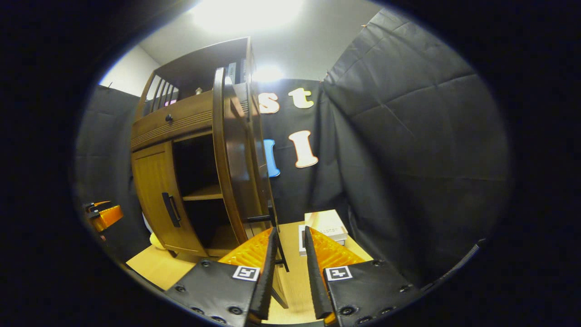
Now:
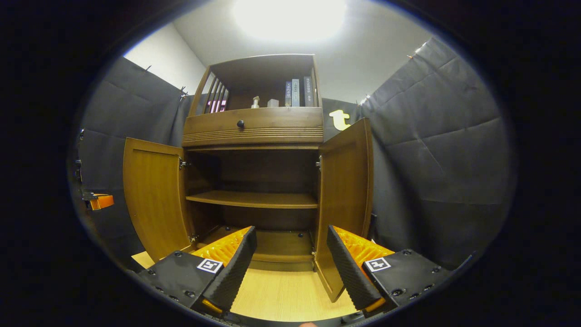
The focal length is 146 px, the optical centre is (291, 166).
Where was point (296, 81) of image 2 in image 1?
[233, 64]
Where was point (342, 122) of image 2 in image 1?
[303, 100]
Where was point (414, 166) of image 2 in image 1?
[383, 135]
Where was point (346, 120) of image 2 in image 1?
[307, 97]
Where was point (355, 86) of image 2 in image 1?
[317, 64]
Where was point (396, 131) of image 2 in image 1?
[357, 100]
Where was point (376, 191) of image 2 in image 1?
[347, 168]
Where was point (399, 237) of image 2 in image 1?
[382, 218]
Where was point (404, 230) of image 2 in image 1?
[385, 209]
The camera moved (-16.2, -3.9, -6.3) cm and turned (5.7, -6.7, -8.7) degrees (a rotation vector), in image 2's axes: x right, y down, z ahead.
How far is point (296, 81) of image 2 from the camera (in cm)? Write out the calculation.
Match in image 1: (233, 64)
Lens distortion: too large to triangulate
Depth by eye ≈ 64.1 cm
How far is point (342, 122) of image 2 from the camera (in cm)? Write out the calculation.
Match in image 1: (303, 100)
Lens distortion: too large to triangulate
Depth by eye ≈ 132.3 cm
